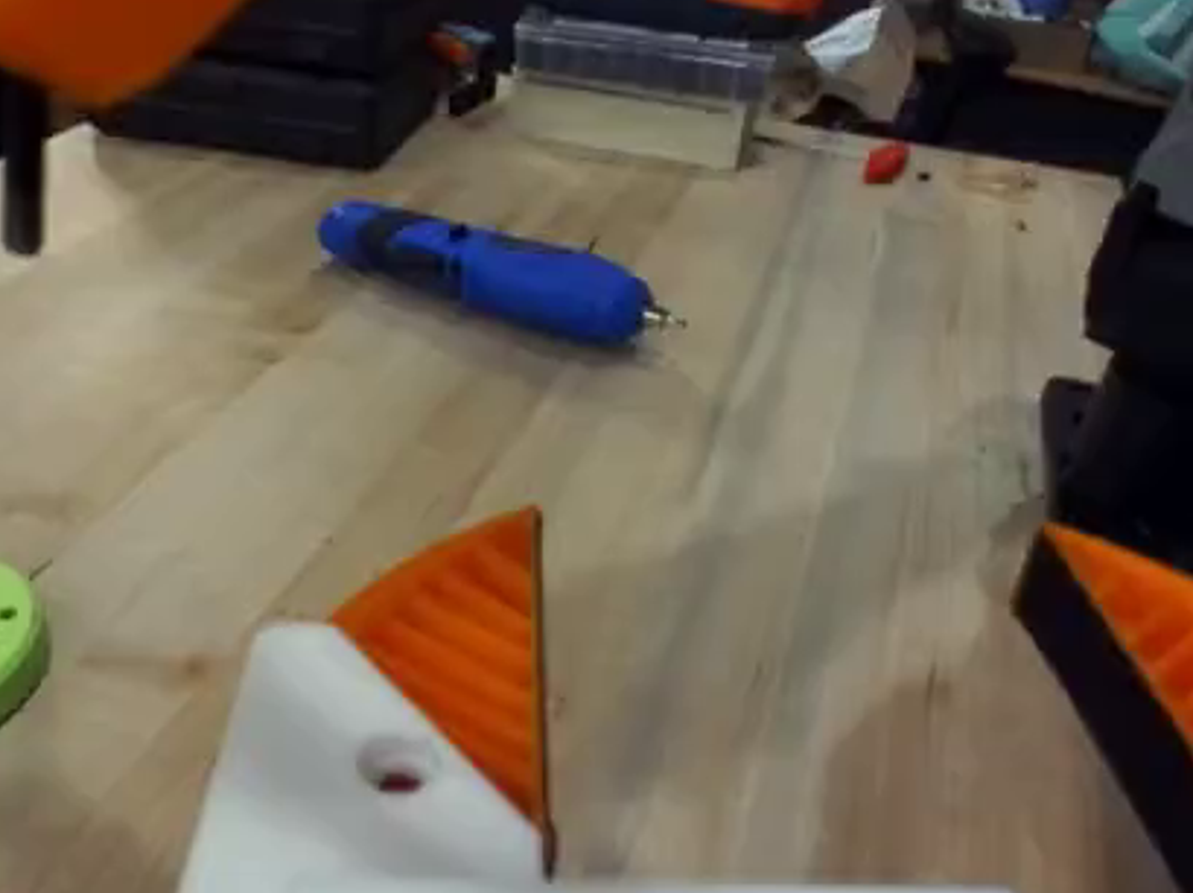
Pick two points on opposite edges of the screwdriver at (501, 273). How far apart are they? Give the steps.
True size ≈ 4.3 cm
Edges: (491, 314), (510, 237)
Size in pixels = √((510 - 491)² + (314 - 237)²) = 79 px
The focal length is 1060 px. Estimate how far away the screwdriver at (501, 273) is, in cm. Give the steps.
Depth = focal length · true size / size in pixels = 1060 · 4.3 / 79 = 57.7 cm
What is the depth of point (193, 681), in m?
0.38
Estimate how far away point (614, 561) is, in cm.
44.4
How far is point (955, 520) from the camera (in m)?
0.48
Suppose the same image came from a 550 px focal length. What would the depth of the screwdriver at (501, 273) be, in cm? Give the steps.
Depth = focal length · true size / size in pixels = 550 · 4.3 / 79 = 29.9 cm
